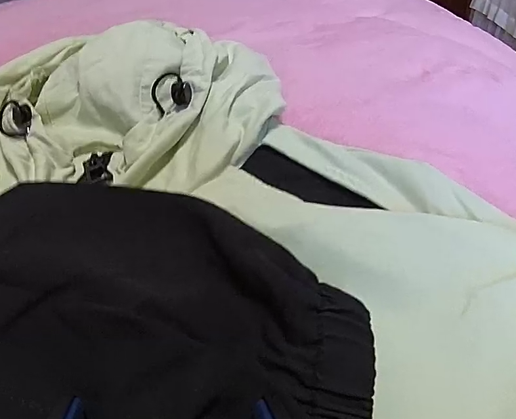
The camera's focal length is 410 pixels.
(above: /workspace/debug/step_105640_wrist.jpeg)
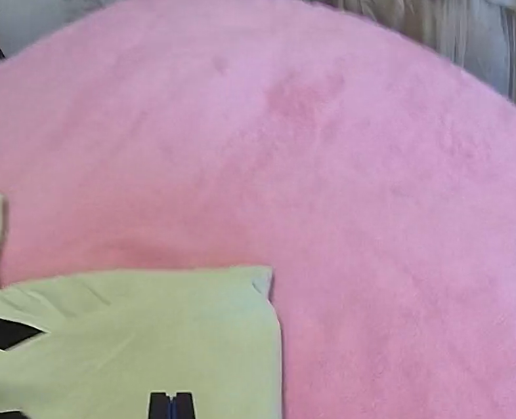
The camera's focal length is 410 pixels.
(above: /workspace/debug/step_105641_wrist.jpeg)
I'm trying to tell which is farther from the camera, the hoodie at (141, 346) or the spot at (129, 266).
the spot at (129, 266)

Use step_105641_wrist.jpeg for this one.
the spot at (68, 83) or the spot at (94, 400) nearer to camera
the spot at (94, 400)

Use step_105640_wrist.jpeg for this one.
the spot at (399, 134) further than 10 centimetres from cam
yes

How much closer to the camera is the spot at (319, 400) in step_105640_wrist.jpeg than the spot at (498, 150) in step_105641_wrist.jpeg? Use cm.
18.9 centimetres

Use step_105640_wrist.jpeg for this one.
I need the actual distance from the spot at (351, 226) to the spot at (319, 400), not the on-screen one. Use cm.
8.5 centimetres

